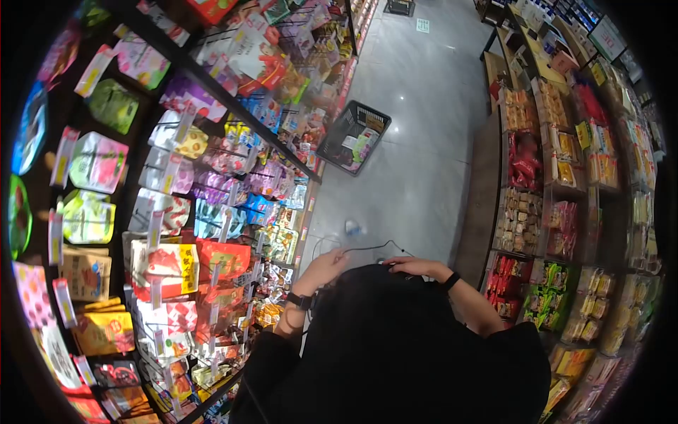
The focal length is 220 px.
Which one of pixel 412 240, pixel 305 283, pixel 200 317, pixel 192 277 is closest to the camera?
pixel 305 283

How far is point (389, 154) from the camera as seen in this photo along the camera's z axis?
149.5 centimetres

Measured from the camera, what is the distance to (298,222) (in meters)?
1.41

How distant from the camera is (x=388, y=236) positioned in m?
1.52

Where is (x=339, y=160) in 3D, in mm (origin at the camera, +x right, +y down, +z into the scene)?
(-11, -356, 1549)

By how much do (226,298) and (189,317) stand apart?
0.759ft

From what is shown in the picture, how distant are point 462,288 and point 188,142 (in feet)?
2.88

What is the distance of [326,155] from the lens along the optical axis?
153.3 centimetres

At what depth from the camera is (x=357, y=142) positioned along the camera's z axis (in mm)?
1483

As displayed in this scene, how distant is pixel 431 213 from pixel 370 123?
2.594 ft

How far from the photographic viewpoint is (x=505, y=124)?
2.758 ft

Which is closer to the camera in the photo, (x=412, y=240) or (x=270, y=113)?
(x=270, y=113)

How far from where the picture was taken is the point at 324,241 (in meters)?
1.52

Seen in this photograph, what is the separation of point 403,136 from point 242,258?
1.34m

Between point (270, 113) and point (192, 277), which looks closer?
point (192, 277)

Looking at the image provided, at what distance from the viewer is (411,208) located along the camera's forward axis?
1517 millimetres

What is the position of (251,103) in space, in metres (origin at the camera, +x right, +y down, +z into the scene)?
(-0.367, -0.440, 0.764)

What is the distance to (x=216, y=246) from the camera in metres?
0.75

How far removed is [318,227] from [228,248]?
827 mm

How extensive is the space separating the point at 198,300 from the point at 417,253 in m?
1.40

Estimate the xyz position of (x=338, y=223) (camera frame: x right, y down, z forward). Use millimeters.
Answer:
(-18, 93, 1554)

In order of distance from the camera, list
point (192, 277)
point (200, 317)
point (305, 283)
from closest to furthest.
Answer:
point (305, 283), point (192, 277), point (200, 317)
